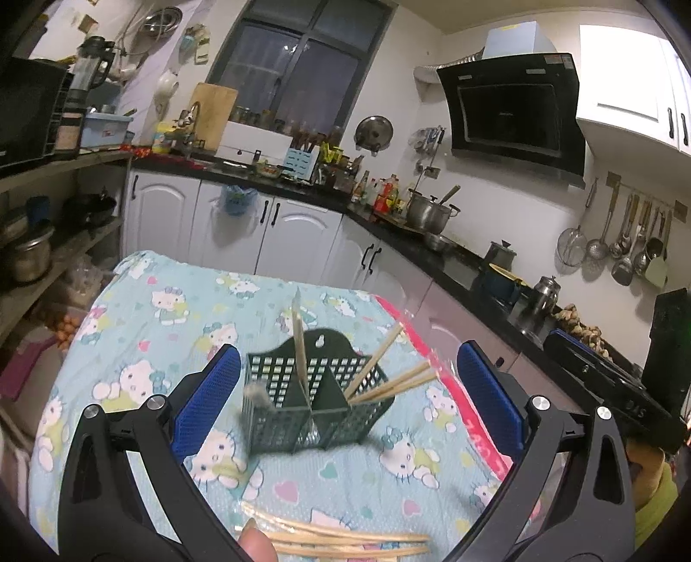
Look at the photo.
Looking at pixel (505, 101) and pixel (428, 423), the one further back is pixel (505, 101).
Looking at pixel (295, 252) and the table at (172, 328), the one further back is pixel (295, 252).
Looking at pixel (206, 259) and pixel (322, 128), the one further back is pixel (322, 128).
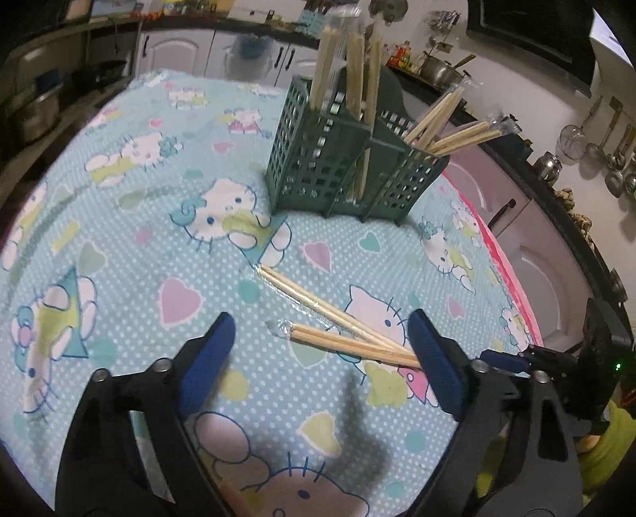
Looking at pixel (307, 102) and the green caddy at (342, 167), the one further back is the green caddy at (342, 167).
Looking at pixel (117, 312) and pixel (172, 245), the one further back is pixel (172, 245).
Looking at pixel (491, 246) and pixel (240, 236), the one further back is pixel (491, 246).
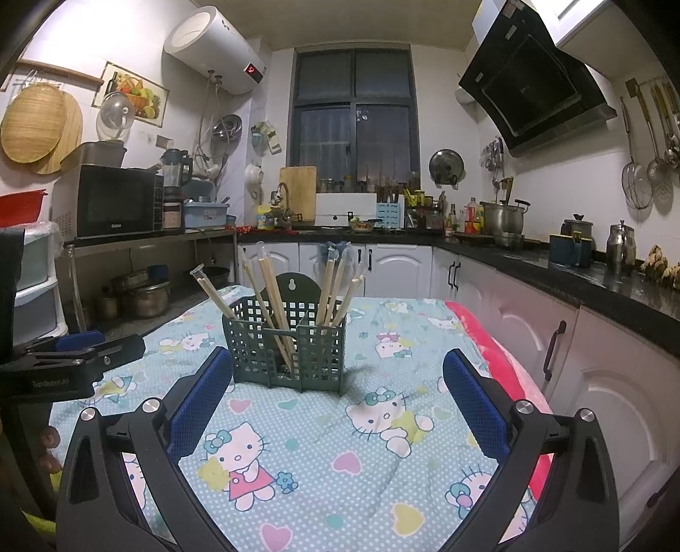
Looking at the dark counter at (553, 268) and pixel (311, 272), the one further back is pixel (311, 272).
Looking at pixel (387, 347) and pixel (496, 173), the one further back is pixel (496, 173).
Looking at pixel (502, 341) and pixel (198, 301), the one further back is pixel (198, 301).
